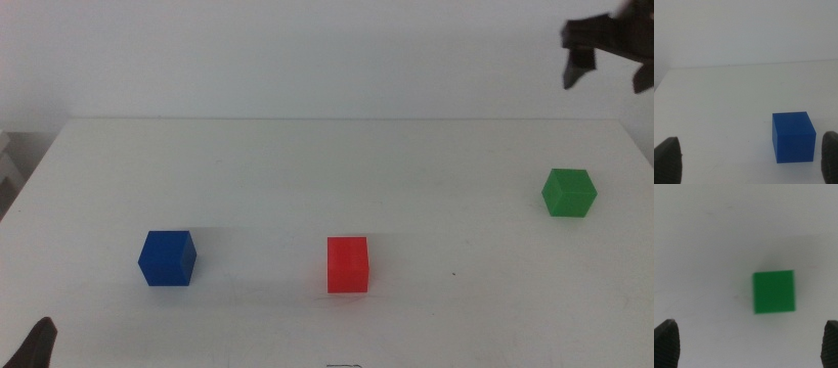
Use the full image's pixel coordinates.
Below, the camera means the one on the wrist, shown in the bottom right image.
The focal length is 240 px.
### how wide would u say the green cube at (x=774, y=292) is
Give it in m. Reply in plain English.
Something like 0.056 metres.

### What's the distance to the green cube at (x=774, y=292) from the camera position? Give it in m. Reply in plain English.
Approximately 0.315 metres.

